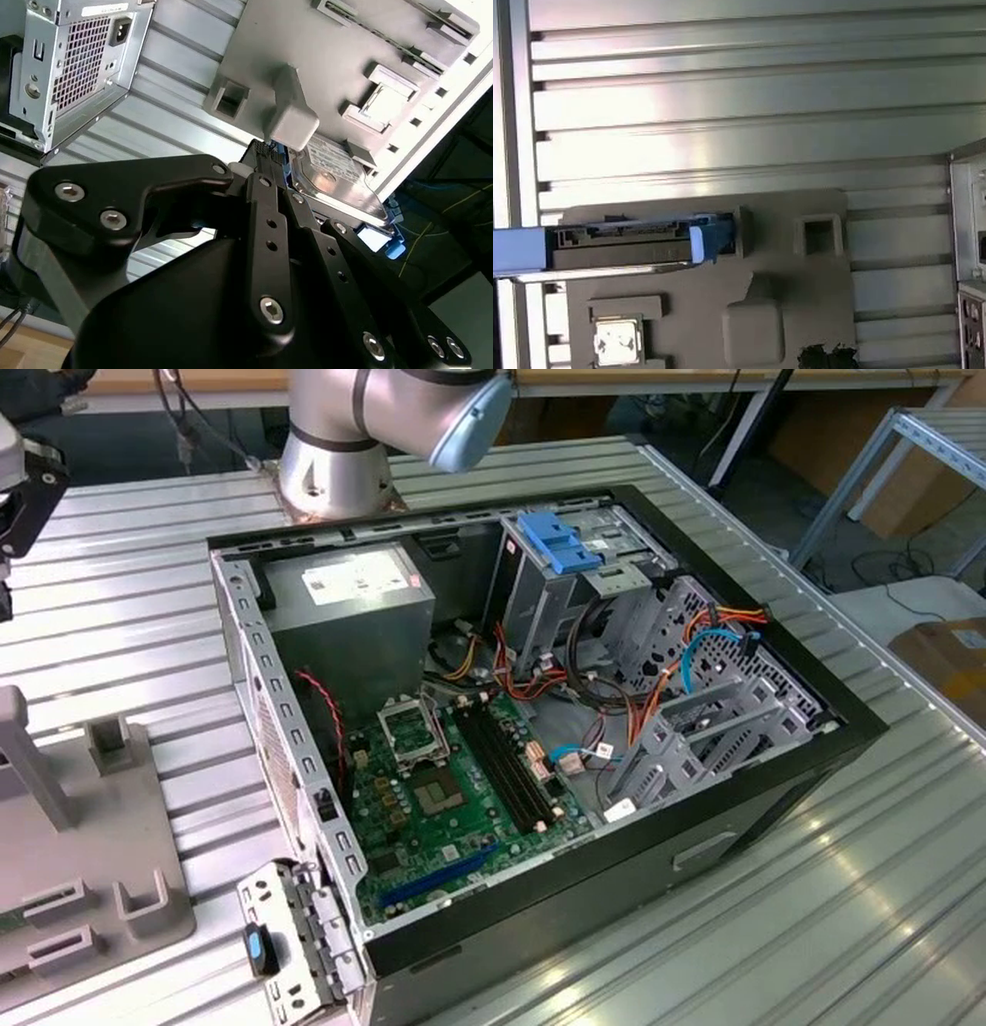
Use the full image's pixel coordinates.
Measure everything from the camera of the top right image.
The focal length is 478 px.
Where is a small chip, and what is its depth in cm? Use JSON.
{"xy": [618, 340], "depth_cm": 34.5}
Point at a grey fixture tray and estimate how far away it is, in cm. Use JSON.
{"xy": [768, 266], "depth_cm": 36.4}
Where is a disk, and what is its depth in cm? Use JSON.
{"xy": [600, 248], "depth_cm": 21.5}
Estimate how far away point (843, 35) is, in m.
0.38
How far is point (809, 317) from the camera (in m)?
0.36
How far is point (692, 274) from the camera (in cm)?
36.1
